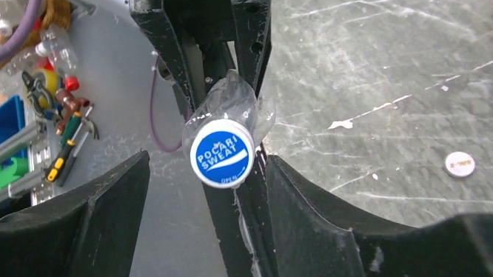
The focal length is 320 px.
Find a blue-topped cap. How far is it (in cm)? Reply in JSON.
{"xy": [222, 148], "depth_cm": 14.4}
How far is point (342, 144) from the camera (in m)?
0.454
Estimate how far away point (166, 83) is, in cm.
62.6
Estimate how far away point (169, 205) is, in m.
0.571
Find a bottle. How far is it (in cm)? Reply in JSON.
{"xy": [56, 44], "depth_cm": 76.7}
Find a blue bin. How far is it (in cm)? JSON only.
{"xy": [4, 122], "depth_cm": 166.8}
